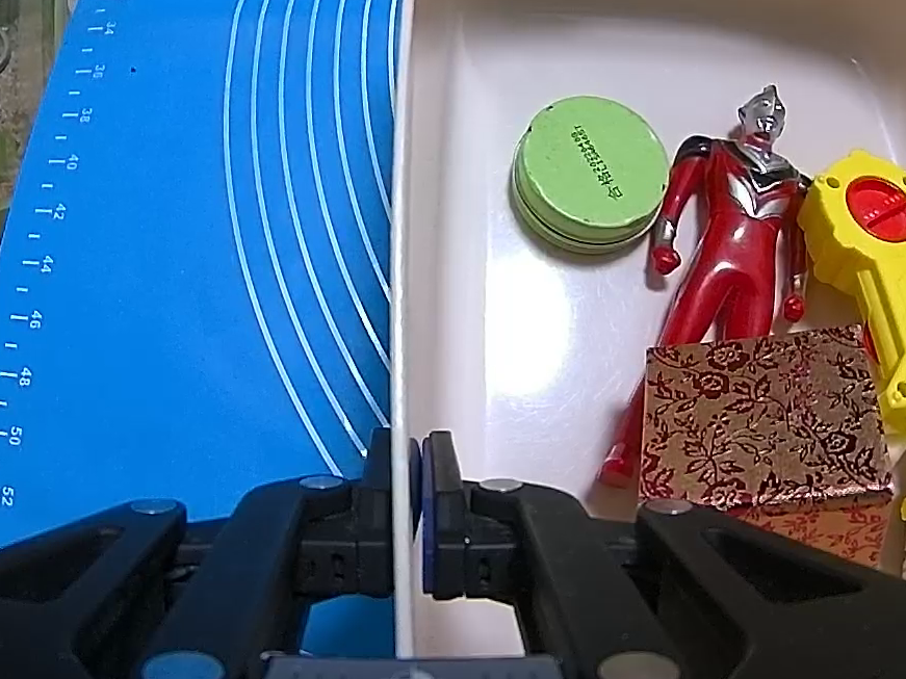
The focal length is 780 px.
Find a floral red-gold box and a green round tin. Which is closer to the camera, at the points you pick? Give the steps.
Floral red-gold box: pixel (768, 426), depth ~ 18.0 cm
Green round tin: pixel (588, 181), depth ~ 23.2 cm
Depths: 18.0 < 23.2
Closer: floral red-gold box
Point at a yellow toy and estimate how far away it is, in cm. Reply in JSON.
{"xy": [892, 290], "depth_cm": 19.2}
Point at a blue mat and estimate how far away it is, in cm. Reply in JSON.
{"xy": [206, 103], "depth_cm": 26.5}
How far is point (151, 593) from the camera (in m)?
0.077
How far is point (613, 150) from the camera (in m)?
0.236
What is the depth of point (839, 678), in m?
0.053
